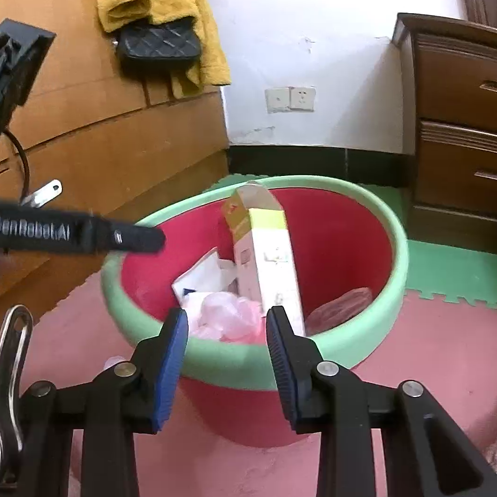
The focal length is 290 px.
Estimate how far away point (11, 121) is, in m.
0.40
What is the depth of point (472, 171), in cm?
43.4
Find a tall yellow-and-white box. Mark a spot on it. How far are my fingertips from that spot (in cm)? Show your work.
Where the fingertips would meet: pixel (230, 318), depth ≈ 12.9 cm
Tall yellow-and-white box: pixel (271, 249), depth ≈ 27.2 cm
Ahead = object depth - fingertip depth = 27.2 - 12.9 = 14.3 cm
Right of the fingertips ≈ 4.0 cm
Down from the fingertips ≈ -2.7 cm
Distance = √(ahead² + right² + down²) = √(14.3² + 4.0² + (-2.7)²) = 15.1 cm
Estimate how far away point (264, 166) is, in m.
1.09
